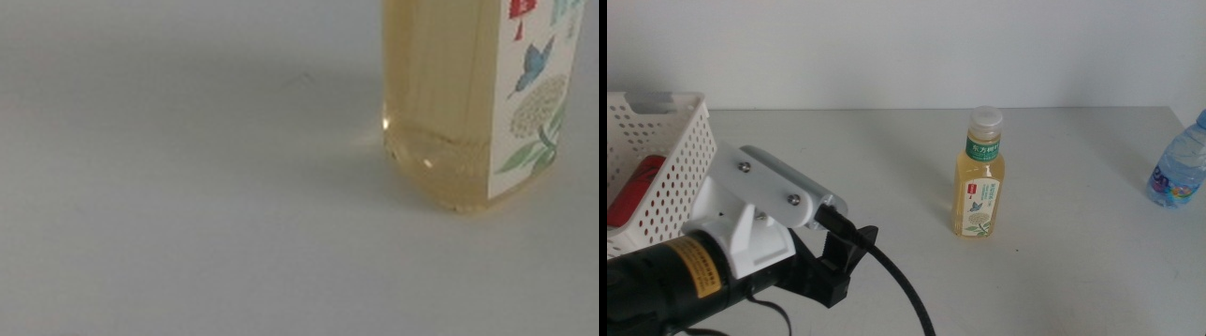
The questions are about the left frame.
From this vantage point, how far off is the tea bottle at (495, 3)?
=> 30 cm
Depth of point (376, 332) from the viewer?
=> 35 cm
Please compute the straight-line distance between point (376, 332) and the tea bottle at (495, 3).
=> 13 cm
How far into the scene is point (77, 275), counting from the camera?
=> 38 cm
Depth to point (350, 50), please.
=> 46 cm
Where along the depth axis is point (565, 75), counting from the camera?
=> 34 cm
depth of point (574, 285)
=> 36 cm
